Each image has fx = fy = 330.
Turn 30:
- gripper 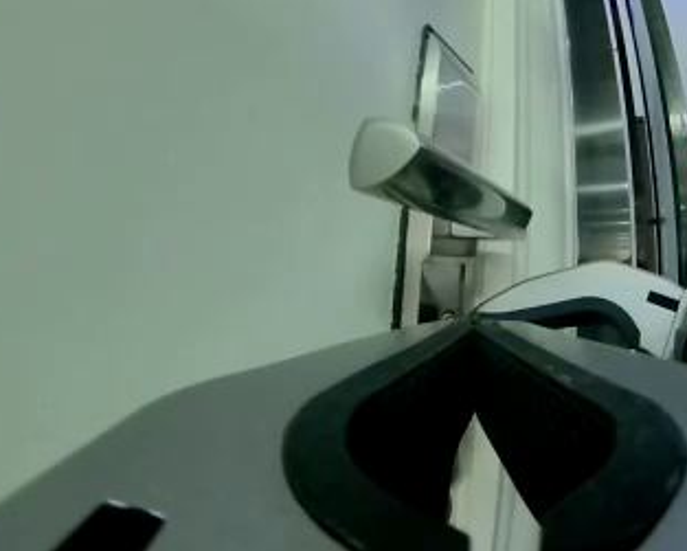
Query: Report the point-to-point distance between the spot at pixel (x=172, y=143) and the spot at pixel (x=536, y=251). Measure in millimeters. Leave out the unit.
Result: 254
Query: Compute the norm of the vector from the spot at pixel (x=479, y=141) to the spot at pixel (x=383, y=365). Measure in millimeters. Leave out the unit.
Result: 207
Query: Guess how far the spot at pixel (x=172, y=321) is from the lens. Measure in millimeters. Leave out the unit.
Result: 118
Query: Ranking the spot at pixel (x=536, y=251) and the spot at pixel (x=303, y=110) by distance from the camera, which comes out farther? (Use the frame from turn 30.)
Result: spot at pixel (x=536, y=251)
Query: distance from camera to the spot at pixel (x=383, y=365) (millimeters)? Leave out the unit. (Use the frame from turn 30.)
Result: 90
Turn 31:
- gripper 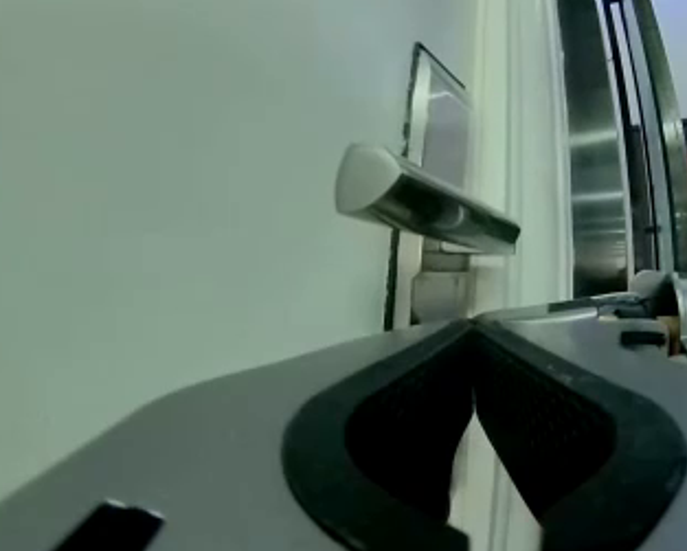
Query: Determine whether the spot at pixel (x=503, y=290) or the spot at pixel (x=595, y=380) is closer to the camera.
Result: spot at pixel (x=595, y=380)
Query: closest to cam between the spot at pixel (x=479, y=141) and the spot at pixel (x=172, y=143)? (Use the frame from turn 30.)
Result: spot at pixel (x=172, y=143)
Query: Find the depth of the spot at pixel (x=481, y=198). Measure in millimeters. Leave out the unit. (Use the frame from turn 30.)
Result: 109
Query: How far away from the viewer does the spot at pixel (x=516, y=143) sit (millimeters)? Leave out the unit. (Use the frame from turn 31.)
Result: 234
